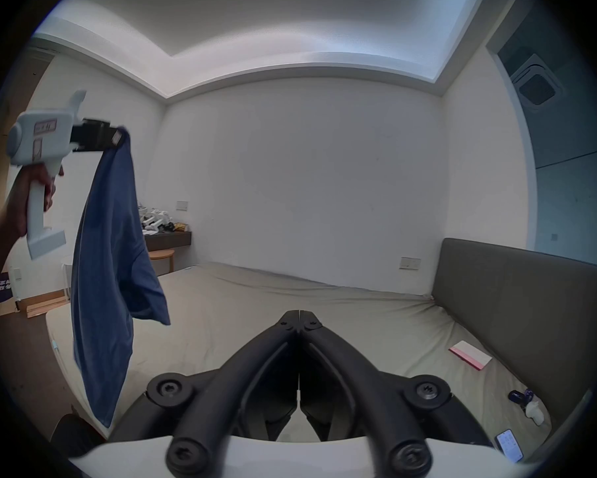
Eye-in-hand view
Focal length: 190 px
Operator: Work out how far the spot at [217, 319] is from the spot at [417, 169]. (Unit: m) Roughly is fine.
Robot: 1.68 metres
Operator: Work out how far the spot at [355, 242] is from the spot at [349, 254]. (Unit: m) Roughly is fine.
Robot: 0.10 metres
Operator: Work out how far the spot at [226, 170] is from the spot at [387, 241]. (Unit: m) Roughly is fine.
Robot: 1.51 metres
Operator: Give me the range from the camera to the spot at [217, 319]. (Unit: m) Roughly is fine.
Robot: 0.76 metres
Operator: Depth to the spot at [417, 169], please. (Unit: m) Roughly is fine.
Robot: 1.24 metres
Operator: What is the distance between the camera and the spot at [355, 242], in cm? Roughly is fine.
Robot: 139 centimetres
